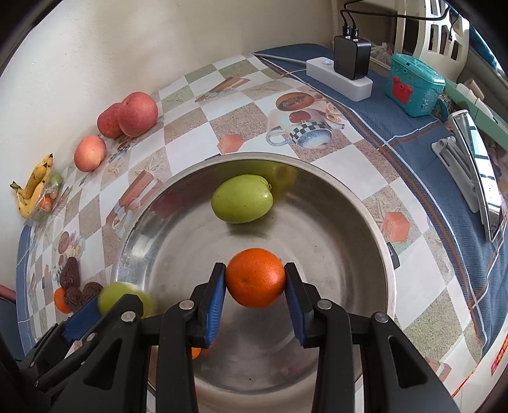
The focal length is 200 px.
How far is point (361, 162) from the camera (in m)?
0.174
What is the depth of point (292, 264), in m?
0.112
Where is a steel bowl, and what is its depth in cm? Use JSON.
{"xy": [256, 367], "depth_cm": 12.3}
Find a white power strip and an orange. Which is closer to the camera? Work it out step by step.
White power strip: at (320, 68), depth ≈ 22.9 cm
Orange: at (254, 273), depth ≈ 10.0 cm
Comparison: 10.0 < 22.9
Closer: orange
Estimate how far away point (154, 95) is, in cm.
33.0
